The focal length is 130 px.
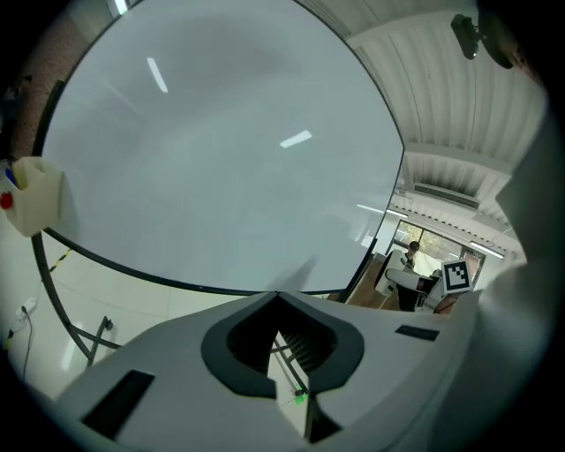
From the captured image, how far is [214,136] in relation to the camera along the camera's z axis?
20.7cm

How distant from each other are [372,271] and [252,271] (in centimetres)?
163.5

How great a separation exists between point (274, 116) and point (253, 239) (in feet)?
0.933

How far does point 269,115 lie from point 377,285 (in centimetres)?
45.0

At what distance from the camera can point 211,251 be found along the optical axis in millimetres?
282

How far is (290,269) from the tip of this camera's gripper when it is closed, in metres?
0.320

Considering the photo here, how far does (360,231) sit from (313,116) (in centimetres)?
48.5

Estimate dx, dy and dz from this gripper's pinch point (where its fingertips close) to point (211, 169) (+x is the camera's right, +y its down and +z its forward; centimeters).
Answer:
(-13.6, -15.3, 11.6)

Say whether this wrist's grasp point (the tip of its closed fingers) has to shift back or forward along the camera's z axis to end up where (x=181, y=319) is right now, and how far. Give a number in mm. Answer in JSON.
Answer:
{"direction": "back", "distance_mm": 53}

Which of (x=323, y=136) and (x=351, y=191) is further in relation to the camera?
(x=351, y=191)

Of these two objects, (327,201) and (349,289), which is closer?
(327,201)

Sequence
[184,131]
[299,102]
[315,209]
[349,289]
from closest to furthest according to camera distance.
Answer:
[184,131] → [299,102] → [315,209] → [349,289]

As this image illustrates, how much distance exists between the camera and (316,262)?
1.508 ft

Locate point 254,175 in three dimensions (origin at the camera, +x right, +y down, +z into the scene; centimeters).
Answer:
(-5.3, -9.9, 26.9)

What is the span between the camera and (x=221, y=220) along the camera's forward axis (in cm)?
27.2

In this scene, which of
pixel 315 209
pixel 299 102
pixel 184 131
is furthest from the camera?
pixel 315 209

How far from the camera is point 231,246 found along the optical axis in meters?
0.302

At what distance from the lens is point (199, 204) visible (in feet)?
0.782

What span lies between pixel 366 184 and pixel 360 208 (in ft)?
0.329

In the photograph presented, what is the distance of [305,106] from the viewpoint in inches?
10.23

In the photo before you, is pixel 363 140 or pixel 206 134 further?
pixel 363 140

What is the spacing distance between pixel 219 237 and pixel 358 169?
0.485 metres

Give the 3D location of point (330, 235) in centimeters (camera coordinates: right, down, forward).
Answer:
(17.5, 4.5, 44.6)

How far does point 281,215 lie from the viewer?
332mm

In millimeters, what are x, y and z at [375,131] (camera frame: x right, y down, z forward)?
(378, -358, 404)

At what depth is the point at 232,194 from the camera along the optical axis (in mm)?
263

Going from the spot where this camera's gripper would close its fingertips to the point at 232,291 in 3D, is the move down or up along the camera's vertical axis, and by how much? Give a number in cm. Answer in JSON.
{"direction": "down", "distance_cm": 15.6}
